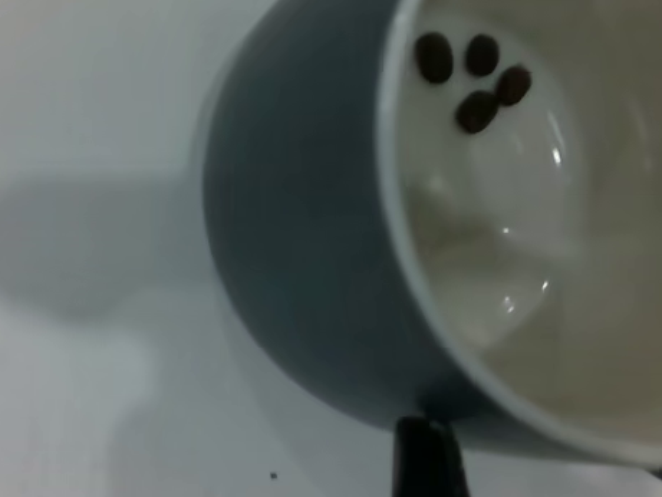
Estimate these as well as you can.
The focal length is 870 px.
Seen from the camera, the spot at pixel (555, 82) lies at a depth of 19.6 centimetres.
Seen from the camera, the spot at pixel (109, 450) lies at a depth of 18.2 centimetres.
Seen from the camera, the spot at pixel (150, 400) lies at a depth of 18.4 centimetres.
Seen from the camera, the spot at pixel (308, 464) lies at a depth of 19.5 centimetres.
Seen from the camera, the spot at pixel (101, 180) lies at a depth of 18.0 centimetres.
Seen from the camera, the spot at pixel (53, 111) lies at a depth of 17.7 centimetres.
